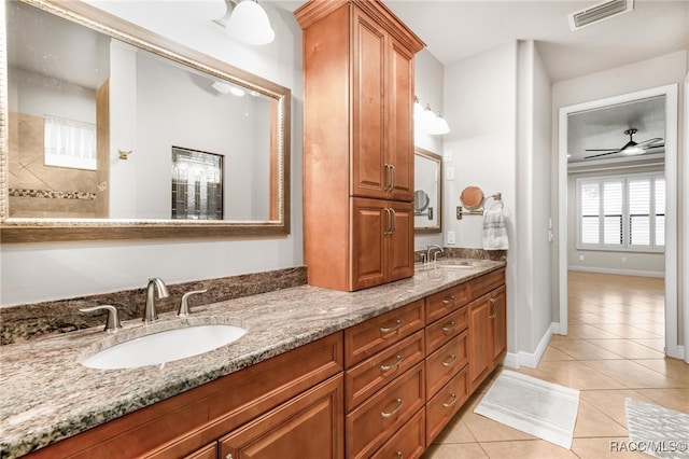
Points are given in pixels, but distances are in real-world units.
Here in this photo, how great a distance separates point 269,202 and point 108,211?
27.0 inches

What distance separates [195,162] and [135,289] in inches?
22.4

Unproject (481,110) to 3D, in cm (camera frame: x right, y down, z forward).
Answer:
(129, -112, 286)

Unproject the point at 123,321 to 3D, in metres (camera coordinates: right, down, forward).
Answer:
(-0.78, 0.33, 1.08)

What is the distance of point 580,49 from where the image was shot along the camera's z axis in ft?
9.21

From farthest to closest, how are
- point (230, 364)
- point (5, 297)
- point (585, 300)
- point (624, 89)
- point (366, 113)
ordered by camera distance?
point (585, 300)
point (624, 89)
point (366, 113)
point (5, 297)
point (230, 364)

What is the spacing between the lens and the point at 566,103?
11.2 feet

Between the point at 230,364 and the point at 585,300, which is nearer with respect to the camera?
the point at 230,364

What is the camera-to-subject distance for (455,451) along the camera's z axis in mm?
1677

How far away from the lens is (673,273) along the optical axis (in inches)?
110

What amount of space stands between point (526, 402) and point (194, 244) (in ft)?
7.80

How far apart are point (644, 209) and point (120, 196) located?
30.6 feet

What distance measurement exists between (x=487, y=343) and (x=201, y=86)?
7.90 ft

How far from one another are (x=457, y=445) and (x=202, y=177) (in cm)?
197

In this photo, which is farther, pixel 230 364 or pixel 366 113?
pixel 366 113

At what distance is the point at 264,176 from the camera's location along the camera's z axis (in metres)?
1.58

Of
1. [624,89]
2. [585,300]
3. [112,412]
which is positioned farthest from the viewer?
[585,300]

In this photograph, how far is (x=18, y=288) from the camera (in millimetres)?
906

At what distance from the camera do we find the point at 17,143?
35.9 inches

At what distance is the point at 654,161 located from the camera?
6379mm

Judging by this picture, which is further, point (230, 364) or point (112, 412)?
point (230, 364)

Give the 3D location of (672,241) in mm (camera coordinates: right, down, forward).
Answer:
(3026, 114, 2805)

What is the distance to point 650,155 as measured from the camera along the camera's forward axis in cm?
627
